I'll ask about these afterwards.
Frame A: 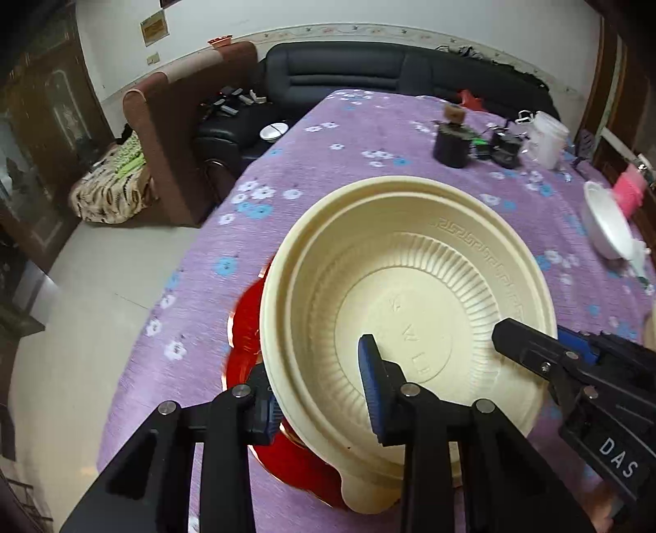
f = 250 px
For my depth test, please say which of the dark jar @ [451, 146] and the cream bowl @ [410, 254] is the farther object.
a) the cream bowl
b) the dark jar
b
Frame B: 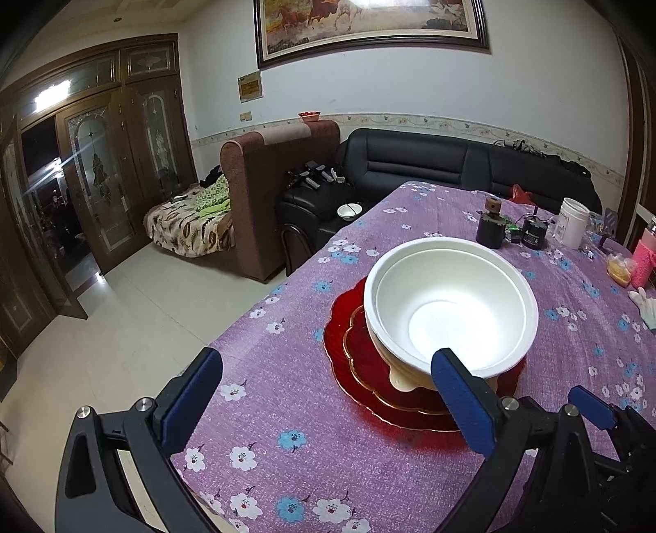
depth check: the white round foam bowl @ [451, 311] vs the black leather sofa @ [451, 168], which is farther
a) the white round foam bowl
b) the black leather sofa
b
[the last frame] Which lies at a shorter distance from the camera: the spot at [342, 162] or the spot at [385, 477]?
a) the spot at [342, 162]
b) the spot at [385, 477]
b
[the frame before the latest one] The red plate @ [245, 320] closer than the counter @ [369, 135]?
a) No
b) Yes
b
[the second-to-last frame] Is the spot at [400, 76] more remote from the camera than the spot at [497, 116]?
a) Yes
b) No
a
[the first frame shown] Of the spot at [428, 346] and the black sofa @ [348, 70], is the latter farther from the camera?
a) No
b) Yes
b
